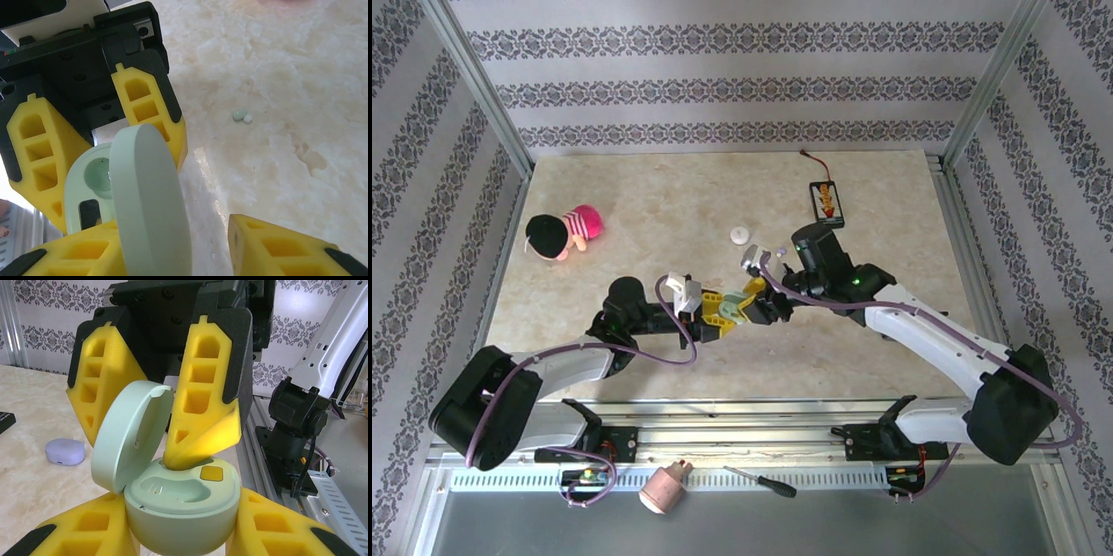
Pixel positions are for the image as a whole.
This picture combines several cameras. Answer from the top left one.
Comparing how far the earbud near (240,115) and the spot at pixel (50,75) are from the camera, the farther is the earbud near (240,115).
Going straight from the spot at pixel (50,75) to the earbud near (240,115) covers 0.260 m.
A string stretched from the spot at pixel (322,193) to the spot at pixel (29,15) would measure 0.305 m.
